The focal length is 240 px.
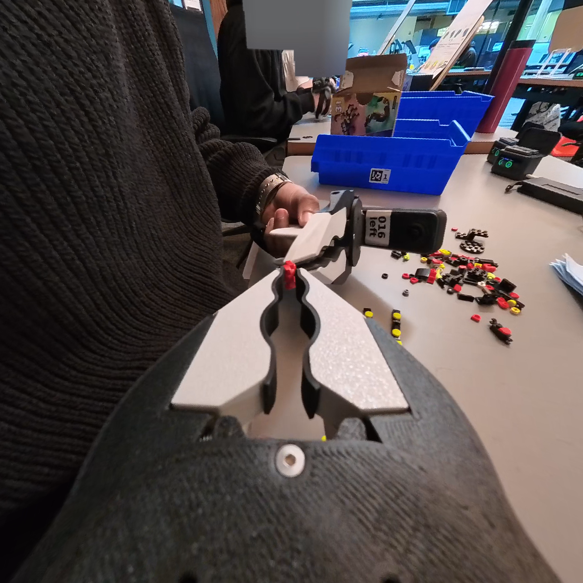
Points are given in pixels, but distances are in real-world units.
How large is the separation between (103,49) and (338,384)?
203 millimetres

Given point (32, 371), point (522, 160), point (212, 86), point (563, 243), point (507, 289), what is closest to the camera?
point (32, 371)

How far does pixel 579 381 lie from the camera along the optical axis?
0.704 ft

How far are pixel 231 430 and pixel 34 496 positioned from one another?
0.147 meters

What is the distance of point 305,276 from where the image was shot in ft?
0.401

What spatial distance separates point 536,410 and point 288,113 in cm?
111.0

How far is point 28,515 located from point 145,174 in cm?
21.4

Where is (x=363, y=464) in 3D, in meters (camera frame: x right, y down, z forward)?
(0.014, 0.035, 0.049)

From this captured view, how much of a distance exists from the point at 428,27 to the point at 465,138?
251.11 inches

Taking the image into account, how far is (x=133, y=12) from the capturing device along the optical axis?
0.160 m

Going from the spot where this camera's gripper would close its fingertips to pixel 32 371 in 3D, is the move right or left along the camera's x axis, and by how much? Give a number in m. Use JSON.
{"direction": "left", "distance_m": 0.124}

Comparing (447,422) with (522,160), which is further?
(522,160)

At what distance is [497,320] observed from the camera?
266 millimetres

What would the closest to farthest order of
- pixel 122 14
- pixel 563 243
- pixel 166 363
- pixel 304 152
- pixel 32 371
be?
pixel 166 363, pixel 32 371, pixel 122 14, pixel 563 243, pixel 304 152

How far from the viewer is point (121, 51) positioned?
15.0 centimetres

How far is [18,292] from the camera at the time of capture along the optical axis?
10.7cm

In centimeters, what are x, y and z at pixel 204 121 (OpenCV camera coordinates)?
(-11.9, -23.4, 33.7)

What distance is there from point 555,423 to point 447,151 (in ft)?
1.492

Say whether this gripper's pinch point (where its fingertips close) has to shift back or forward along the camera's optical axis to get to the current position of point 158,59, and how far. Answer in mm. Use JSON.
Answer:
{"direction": "forward", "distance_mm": 31}

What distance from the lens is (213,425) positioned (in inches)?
2.40

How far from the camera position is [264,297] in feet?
0.347

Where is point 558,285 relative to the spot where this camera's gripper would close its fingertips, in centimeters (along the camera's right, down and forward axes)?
(33.3, 0.7, 15.2)

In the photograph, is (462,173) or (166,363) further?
(462,173)

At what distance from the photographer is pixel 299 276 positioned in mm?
122

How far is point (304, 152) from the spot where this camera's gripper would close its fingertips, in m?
0.751

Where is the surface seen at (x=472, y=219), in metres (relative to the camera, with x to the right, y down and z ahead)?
(0.323, -0.127, 0.435)

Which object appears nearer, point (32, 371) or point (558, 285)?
point (32, 371)
